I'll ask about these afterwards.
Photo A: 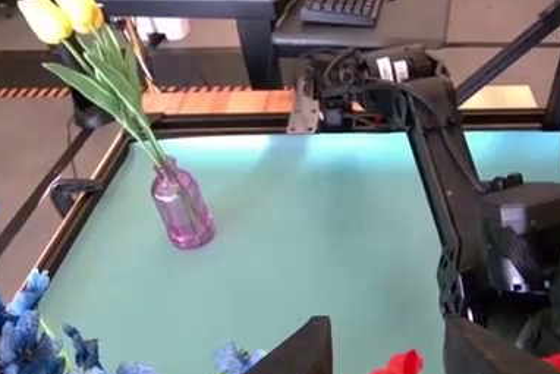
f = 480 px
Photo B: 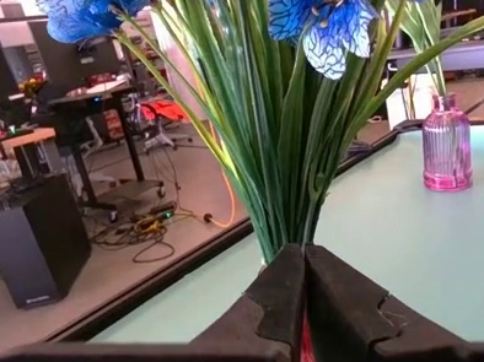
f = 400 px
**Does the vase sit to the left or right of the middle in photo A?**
left

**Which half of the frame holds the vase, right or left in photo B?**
right

